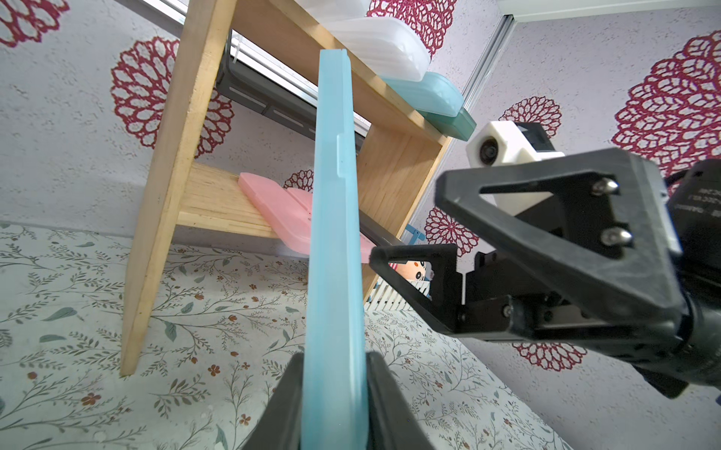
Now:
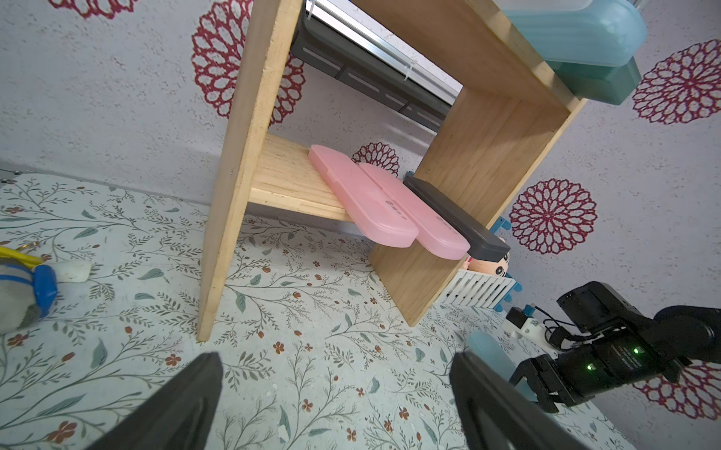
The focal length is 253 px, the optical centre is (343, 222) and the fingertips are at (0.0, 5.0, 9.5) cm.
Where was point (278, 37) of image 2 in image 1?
[202, 75]
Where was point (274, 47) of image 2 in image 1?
[199, 83]
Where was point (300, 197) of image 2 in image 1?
[229, 218]
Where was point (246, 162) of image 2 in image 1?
[174, 189]
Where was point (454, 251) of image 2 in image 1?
[367, 256]
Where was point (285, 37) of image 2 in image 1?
[209, 76]
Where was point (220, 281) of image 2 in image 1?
[148, 306]
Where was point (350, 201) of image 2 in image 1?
[275, 220]
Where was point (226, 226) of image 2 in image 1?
[153, 249]
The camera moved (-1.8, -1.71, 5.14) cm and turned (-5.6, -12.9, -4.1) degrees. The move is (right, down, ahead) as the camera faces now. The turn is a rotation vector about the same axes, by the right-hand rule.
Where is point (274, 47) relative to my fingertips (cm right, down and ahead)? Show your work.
Match in image 1: (199, 83)
Lens distortion: small
With the camera's turn undone = (199, 83) rotated by (5.6, 12.9, 4.1) degrees = (271, 56)
Parallax in y = 56 - 47 = 9 px, too small to triangulate
Estimated depth ≈ 17.7 cm
Right of the camera ≈ -4.8 cm
Down from the camera ≈ -11.6 cm
From the fingertips = (right, down, depth) - fingertips = (-4.8, -11.6, 17.7) - (0.0, 5.0, 9.5) = (-4.8, -16.6, 8.2) cm
Between the fingers? no
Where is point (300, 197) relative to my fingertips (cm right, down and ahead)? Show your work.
Match in image 1: (229, 218)
Lens distortion: small
With the camera's turn undone = (229, 218) rotated by (5.6, 12.9, 4.1) degrees = (293, 189)
Parallax in y = 189 - 197 = -8 px, too small to triangulate
Estimated depth ≈ 26.6 cm
Right of the camera = (x - centre x) × depth / focal length = (300 - 343) × 26.6 / 253 = -4.5 cm
Down from the camera = (y - centre y) × depth / focal length = (197 - 222) × 26.6 / 253 = -2.6 cm
From the fingertips = (right, down, depth) - fingertips = (-4.5, -2.6, 26.6) - (0.0, 5.0, 9.5) = (-4.5, -7.6, 17.1) cm
Between the fingers? no
